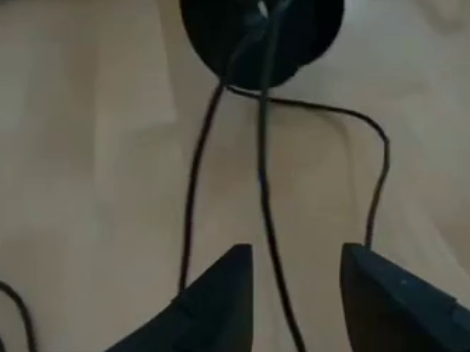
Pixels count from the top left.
<question>How far away along the pointing direction is the puck at pixel (263,9) from the gripper fingertips? Roughly is fine.</question>
<answer>100 mm.</answer>
<question>how much to move the arm left or right and up or down so it lines up with the puck at pixel (263,9)
Roughly is fine.</question>
<answer>Left by 6 mm and up by 57 mm.</answer>
